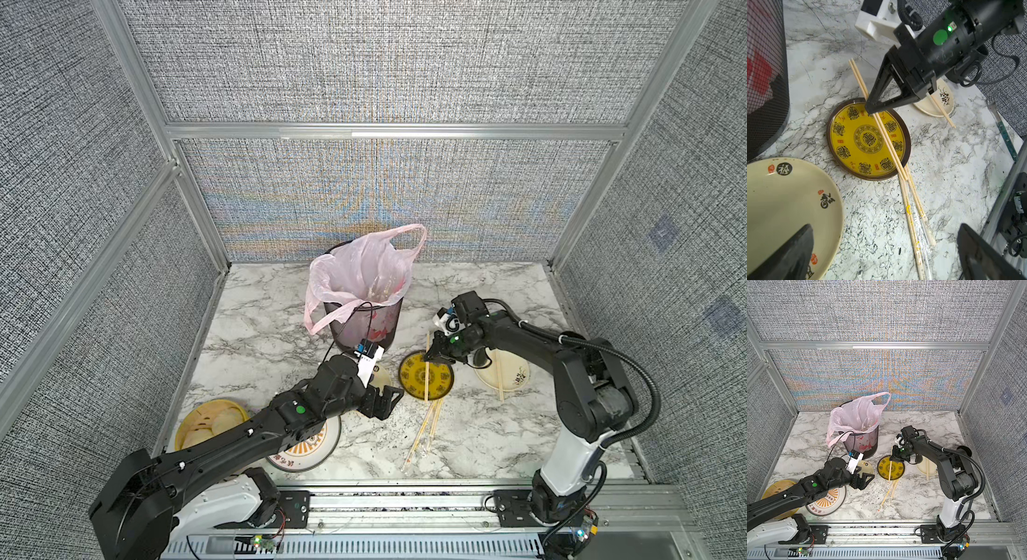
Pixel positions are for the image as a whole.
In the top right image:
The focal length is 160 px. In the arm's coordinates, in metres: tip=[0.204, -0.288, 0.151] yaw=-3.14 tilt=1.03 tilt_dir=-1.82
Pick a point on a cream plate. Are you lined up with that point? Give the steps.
Cream plate: at (750, 206)
Going straight down, the gripper lands at: (845, 233)
Gap right in the image ≈ -0.109 m
Gap up in the image ≈ 0.025 m
Image right, in the arm's axes = (cos(yaw), sin(yaw)) = (cos(-3.14), sin(-3.14)) = (-1.000, -0.002)
Image up, in the arm's axes = (-sin(yaw), cos(yaw)) = (0.002, -1.000)
Move = gap right × image right + gap up × image up = -0.109 × (-1.000, -0.002) + 0.025 × (0.002, -1.000) = (0.109, -0.025) m
New position = tip + move = (0.204, -0.288) + (0.109, -0.025) = (0.313, -0.313) m
Length of the move = √(0.109² + (-0.025)²) = 0.112 m
Lined up (within 0.02 m)? 0.112 ≥ 0.02, so no
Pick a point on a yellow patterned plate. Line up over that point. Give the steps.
Yellow patterned plate: at (845, 150)
Going straight down, the gripper lands at: (845, 233)
Gap right in the image ≈ -0.010 m
Gap up in the image ≈ 0.110 m
Image right, in the arm's axes = (cos(yaw), sin(yaw)) = (cos(-3.14), sin(-3.14)) = (-1.000, -0.002)
Image up, in the arm's axes = (-sin(yaw), cos(yaw)) = (0.002, -1.000)
Move = gap right × image right + gap up × image up = -0.010 × (-1.000, -0.002) + 0.110 × (0.002, -1.000) = (0.010, -0.110) m
New position = tip + move = (0.204, -0.288) + (0.010, -0.110) = (0.214, -0.398) m
Length of the move = √(0.010² + (-0.110)²) = 0.110 m
Lined up to begin with (within 0.02 m)? 0.110 ≥ 0.02, so no
